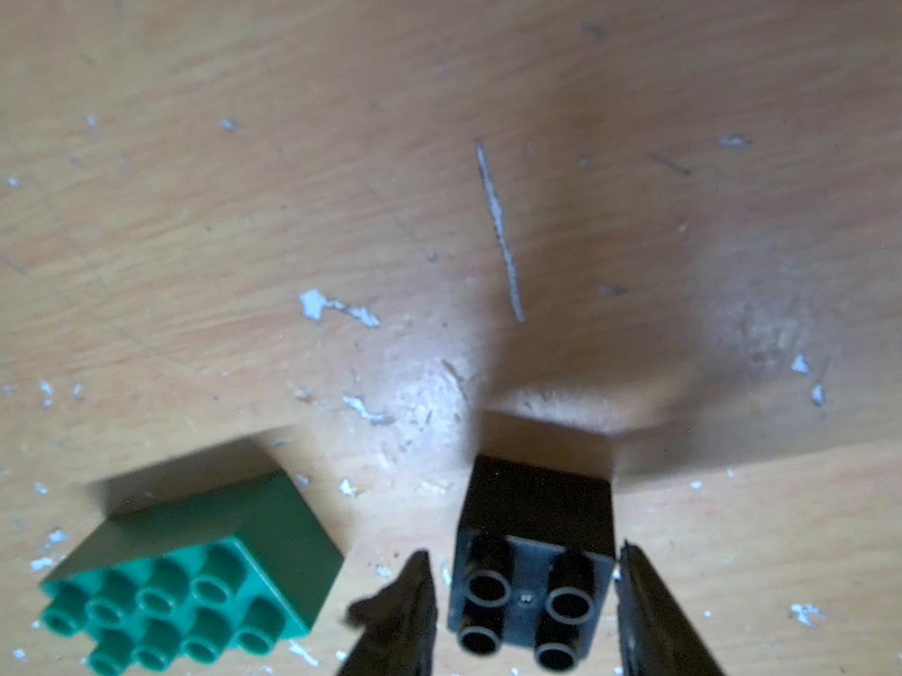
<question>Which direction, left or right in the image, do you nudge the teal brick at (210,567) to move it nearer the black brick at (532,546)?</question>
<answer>right</answer>
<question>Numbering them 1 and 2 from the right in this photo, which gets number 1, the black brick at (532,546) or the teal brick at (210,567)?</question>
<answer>the black brick</answer>
